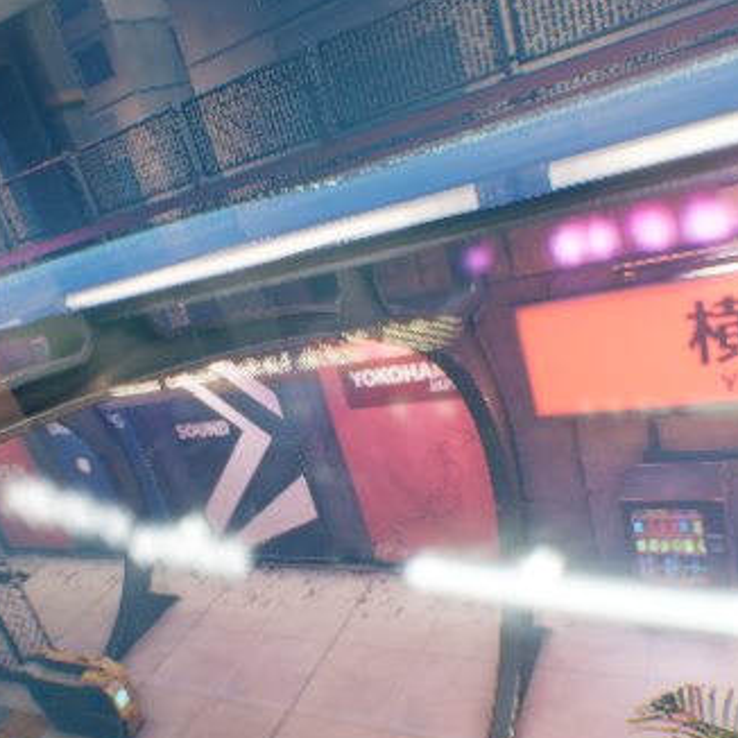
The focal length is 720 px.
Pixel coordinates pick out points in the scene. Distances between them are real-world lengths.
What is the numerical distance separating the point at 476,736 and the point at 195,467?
7199 millimetres

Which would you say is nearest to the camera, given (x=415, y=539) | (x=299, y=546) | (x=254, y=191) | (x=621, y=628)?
(x=621, y=628)

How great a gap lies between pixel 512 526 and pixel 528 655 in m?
1.81

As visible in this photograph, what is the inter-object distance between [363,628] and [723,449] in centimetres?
574

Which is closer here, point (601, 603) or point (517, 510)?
point (517, 510)

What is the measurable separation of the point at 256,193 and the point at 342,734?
7.85 m

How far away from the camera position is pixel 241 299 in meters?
11.8

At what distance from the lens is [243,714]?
401 inches

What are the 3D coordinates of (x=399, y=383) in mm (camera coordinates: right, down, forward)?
(389, 284, 11192)

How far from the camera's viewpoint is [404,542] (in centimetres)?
1237

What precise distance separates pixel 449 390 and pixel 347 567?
4273mm

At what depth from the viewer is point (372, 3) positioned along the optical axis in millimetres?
30043

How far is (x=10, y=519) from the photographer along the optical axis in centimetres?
1711

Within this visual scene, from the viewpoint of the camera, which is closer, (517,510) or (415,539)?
(517,510)

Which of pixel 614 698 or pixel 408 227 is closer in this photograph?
pixel 408 227

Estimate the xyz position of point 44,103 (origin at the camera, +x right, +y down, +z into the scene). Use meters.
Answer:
(-10.73, -8.61, 23.44)

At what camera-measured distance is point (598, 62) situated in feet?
29.0

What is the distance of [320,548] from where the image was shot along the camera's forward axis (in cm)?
1321

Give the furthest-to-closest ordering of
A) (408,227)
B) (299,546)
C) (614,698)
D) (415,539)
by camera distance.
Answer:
(299,546) → (415,539) → (614,698) → (408,227)

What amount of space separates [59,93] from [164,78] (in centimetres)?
1443

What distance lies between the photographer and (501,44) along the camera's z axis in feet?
31.1

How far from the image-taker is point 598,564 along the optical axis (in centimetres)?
1128

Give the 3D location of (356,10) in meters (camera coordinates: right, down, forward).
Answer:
(-0.78, -13.84, 30.36)
